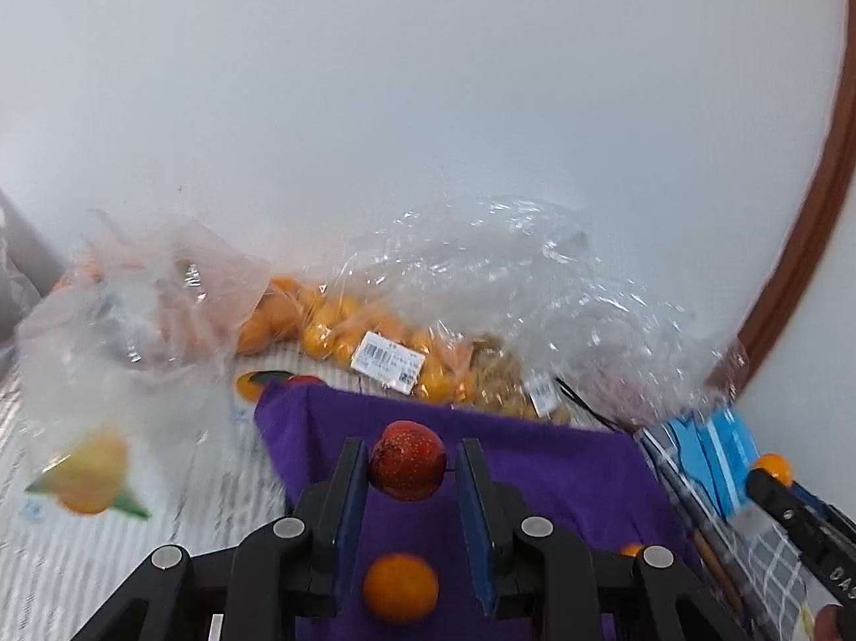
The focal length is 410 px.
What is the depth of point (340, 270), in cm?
37.8
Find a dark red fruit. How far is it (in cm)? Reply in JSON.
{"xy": [408, 460], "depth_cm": 10.8}
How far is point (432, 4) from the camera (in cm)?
26.9
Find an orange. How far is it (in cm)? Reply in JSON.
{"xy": [399, 587], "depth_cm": 18.5}
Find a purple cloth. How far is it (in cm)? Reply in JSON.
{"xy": [550, 470], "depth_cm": 33.4}
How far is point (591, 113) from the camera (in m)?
0.346
